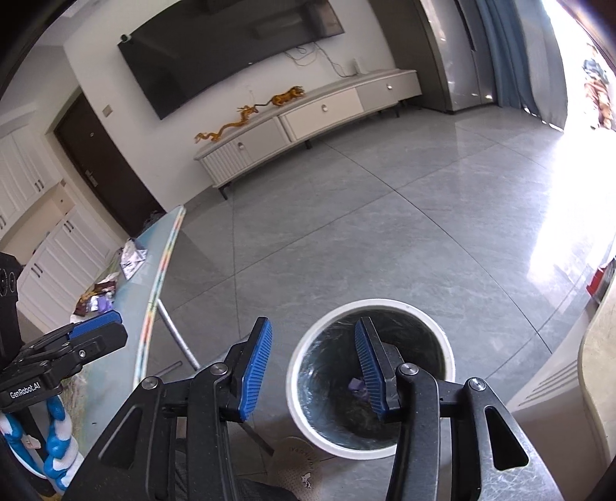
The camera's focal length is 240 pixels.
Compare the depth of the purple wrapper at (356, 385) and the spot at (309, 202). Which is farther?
the spot at (309, 202)
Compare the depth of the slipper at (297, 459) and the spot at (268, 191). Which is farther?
the spot at (268, 191)
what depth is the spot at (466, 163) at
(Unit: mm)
891 mm
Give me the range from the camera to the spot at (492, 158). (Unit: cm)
84.7 cm
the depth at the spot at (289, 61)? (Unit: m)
1.311 m
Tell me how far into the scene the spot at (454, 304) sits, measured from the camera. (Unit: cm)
54.9 cm
